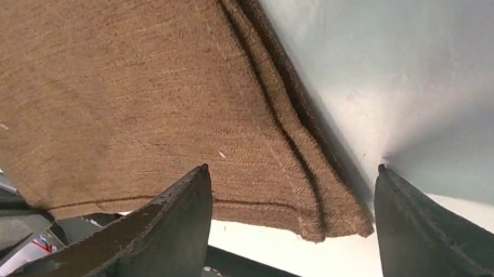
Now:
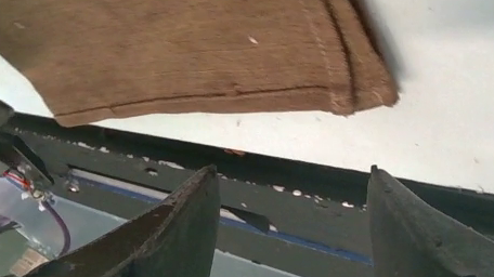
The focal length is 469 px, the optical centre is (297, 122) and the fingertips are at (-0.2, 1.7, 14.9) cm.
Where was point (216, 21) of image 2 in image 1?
[188, 130]
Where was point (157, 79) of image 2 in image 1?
[140, 178]
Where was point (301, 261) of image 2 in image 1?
out of view
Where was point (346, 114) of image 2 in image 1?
[315, 240]
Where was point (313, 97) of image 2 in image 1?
[284, 216]
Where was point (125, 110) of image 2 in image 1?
[110, 207]
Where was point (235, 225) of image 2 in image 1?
out of view
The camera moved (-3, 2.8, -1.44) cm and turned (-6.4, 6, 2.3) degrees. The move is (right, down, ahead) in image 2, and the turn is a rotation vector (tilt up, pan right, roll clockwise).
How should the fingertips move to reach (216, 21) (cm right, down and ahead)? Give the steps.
Same point in image 1: (188, 130)
Lens distortion: small
With the camera's turn undone = (188, 130) rotated by (6.4, -6, -2.3) degrees = (134, 82)
Disparity in x = 134 - 216 = -82 px
Pixels from centre = 134 - 297 = -163 px
Depth = (focal length * move right - pixels from centre * move ahead) / disparity = (469 * (-3) - (-163) * (-1.44)) / (-82) = (-1407 - 234.72) / (-82) = -1641.72 / (-82) = 20.0 cm
Right of the camera = (x - centre x) * depth / focal length = (216 - 297) * 20.0 / 469 = -3.5 cm
Down from the camera = (y - centre y) * depth / focal length = (21 - 122) * 20.0 / 469 = -4.3 cm
From the fingertips = (right, down, depth) - fingertips = (-3.5, -4.3, 20.0) - (-0.2, 1.7, 14.9) = (-3.3, -6.0, 5.1) cm
Would closing now pinch that exact spot? no
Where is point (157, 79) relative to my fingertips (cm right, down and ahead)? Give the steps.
Same point in image 1: (140, 178)
Lens distortion: small
With the camera's turn undone = (140, 178) rotated by (6.4, -6, -2.3) degrees = (86, 134)
Disparity in x = 86 - 157 = -71 px
Pixels from centre = 86 - 297 = -211 px
Depth = (focal length * move right - pixels from centre * move ahead) / disparity = (469 * (-3) - (-211) * (-1.44)) / (-71) = (-1407 - 303.84) / (-71) = -1710.84 / (-71) = 24.1 cm
Right of the camera = (x - centre x) * depth / focal length = (157 - 297) * 24.1 / 469 = -7.2 cm
Down from the camera = (y - centre y) * depth / focal length = (79 - 122) * 24.1 / 469 = -2.2 cm
From the fingertips = (right, down, depth) - fingertips = (-7.2, -2.2, 24.1) - (-0.2, 1.7, 14.9) = (-7.0, -3.9, 9.2) cm
Would closing now pinch that exact spot? no
